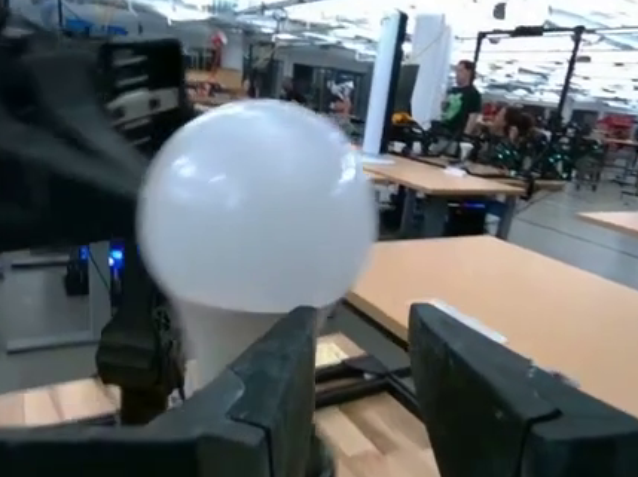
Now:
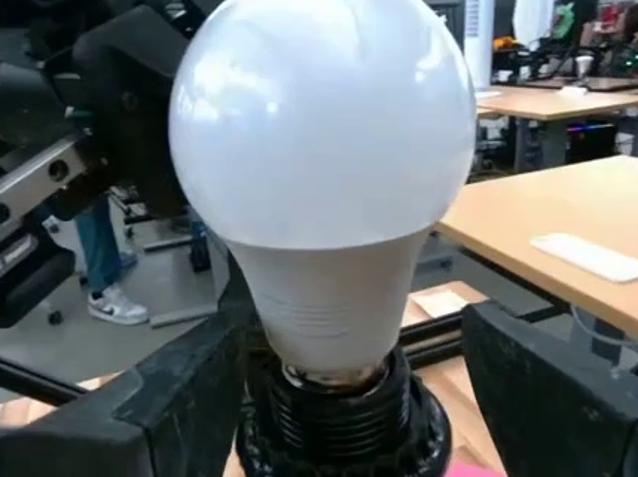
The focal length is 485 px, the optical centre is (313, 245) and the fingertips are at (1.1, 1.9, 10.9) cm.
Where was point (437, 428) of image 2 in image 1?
[324, 467]
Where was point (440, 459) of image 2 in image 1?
out of view
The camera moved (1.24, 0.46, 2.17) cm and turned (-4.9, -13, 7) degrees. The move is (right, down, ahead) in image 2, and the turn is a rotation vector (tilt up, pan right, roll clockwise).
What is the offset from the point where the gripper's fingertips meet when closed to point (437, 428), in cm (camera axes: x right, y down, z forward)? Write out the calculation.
Same point in image 1: (324, 467)
Lens distortion: small
Without the rotation = (324, 467) rotated by (4.9, 13, -7) degrees = (459, 416)
Disparity in x = 459 - 437 = 22 px
Pixels from centre = 459 - 313 = 146 px
Depth = (focal length · move right - pixels from centre · move ahead) / disparity = (485 · 1.24 - 146 · 2.17) / 22 = (601.4 - 316.82) / 22 = 284.58 / 22 = 12.9 cm
Right of the camera = (x - centre x) · depth / focal length = (437 - 313) · 12.9 / 485 = 3.3 cm
Down from the camera = (y - centre y) · depth / focal length = (428 - 245) · 12.9 / 485 = 4.9 cm
From the fingertips = (right, down, depth) - fingertips = (3.3, 4.9, 12.9) - (1.1, 1.9, 10.9) = (2.2, 3.0, 2.0) cm
If I closed now, would that point be between the fingertips? no
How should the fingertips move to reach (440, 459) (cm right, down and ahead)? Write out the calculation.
Same point in image 1: out of view, so can't triangulate
Estimated depth ≈ 12.0 cm
Right of the camera = (x - centre x) · depth / focal length = (440 - 313) · 12.0 / 485 = 3.1 cm
Down from the camera = (y - centre y) · depth / focal length = (459 - 245) · 12.0 / 485 = 5.3 cm
From the fingertips = (right, down, depth) - fingertips = (3.1, 5.3, 12.0) - (1.1, 1.9, 10.9) = (2.0, 3.4, 1.1) cm
If I closed now, would that point be between the fingertips? no
